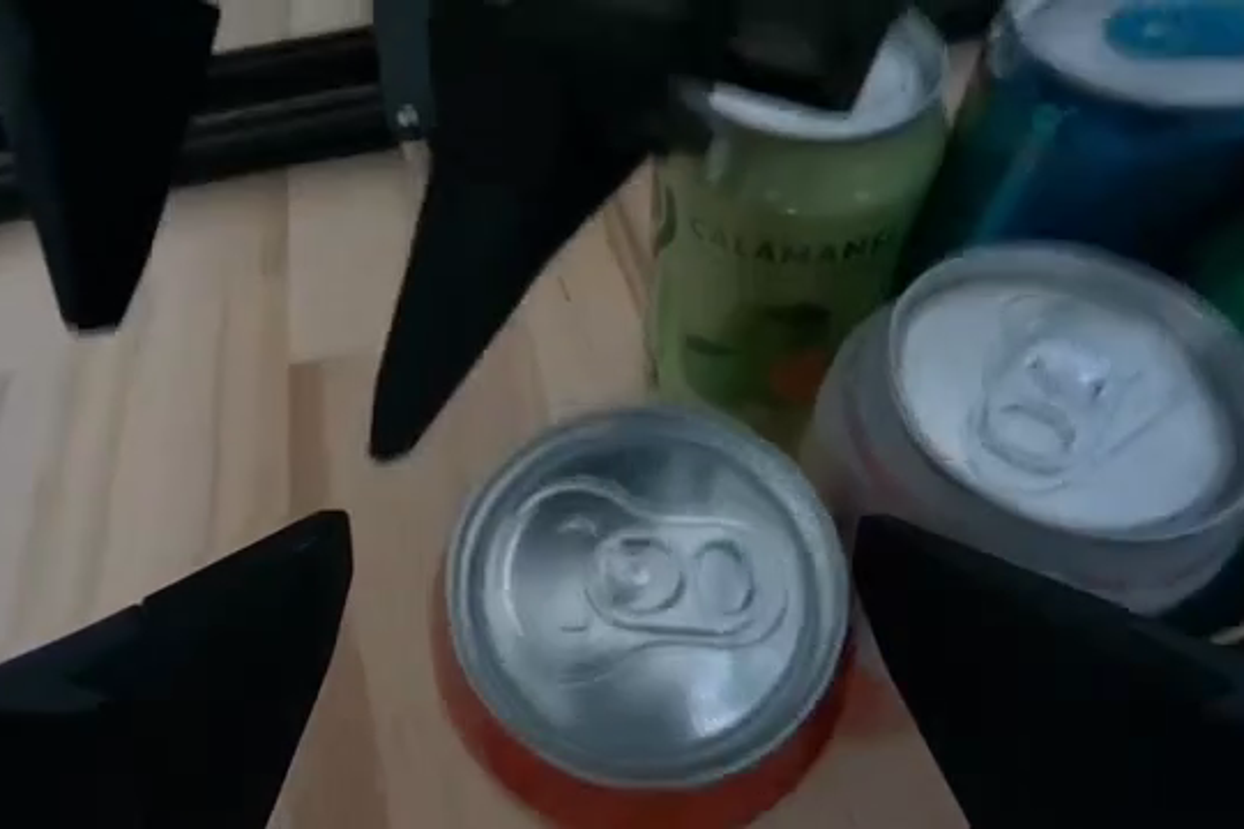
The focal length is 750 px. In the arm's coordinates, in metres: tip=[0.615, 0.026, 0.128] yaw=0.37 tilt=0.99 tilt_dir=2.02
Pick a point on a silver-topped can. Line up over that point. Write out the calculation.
Silver-topped can: pixel (1049, 406)
Spot straight below the gripper: (613, 550)
Offset right in the image ≈ 0.067 m
Offset up in the image ≈ 0.019 m
Image right, in the arm's axes = (cos(yaw), sin(yaw)) = (cos(0.37), sin(0.37)) = (0.932, 0.362)
Image up, in the arm's axes = (-sin(yaw), cos(yaw)) = (-0.362, 0.932)
Move = offset right × image right + offset up × image up = 0.067 × (0.932, 0.362) + 0.019 × (-0.362, 0.932) = (0.056, 0.042) m
New position = tip + move = (0.615, 0.026) + (0.056, 0.042) = (0.671, 0.068) m
Distance to move = √(0.056² + 0.042²) = 0.070 m
Already lined up (within 0.02 m)? 0.070 ≥ 0.02, so no
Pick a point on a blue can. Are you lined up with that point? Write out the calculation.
Blue can: pixel (1116, 116)
Spot straight below the gripper: (613, 550)
Offset right in the image ≈ 0.097 m
Offset up in the image ≈ 0.077 m
Image right, in the arm's axes = (cos(yaw), sin(yaw)) = (cos(0.37), sin(0.37)) = (0.932, 0.362)
Image up, in the arm's axes = (-sin(yaw), cos(yaw)) = (-0.362, 0.932)
Move = offset right × image right + offset up × image up = 0.097 × (0.932, 0.362) + 0.077 × (-0.362, 0.932) = (0.063, 0.107) m
New position = tip + move = (0.615, 0.026) + (0.063, 0.107) = (0.678, 0.133) m
Distance to move = √(0.063² + 0.107²) = 0.124 m
Lined up (within 0.02 m)? 0.124 ≥ 0.02, so no
